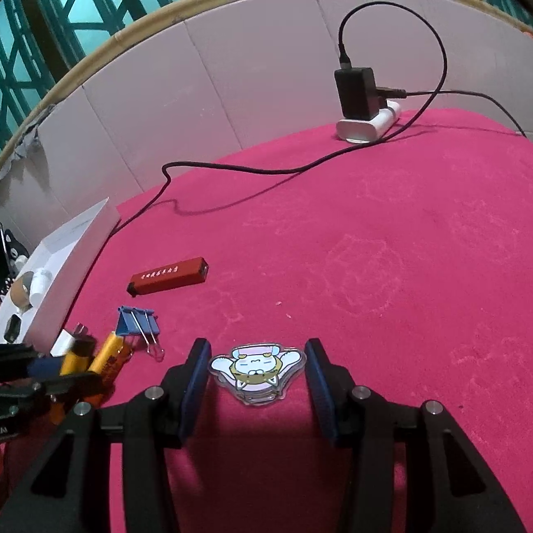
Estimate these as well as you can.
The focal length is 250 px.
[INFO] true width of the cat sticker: 0.040 m
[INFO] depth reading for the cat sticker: 0.108 m
